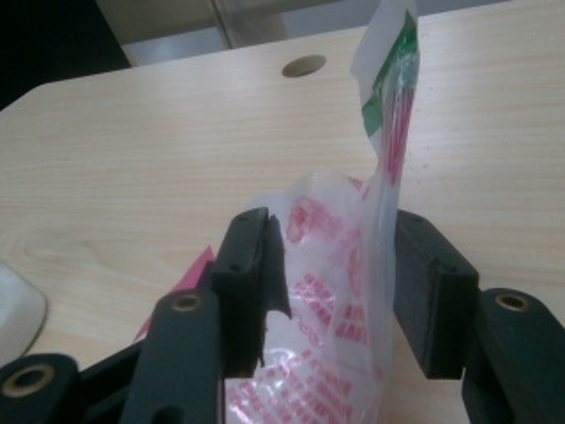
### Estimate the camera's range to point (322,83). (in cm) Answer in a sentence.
From the lens, point (322,83) is about 36.4 centimeters away.

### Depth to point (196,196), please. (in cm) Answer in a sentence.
From the lens, point (196,196) is about 29.7 centimeters away.

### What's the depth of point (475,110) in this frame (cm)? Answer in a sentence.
The distance from the camera to point (475,110) is 27.0 centimeters.

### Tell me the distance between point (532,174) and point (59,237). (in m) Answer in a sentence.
The estimated distance from point (59,237) to point (532,174) is 0.341 meters.

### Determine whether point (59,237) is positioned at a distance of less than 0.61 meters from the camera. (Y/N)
Y

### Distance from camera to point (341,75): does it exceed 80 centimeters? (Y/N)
N

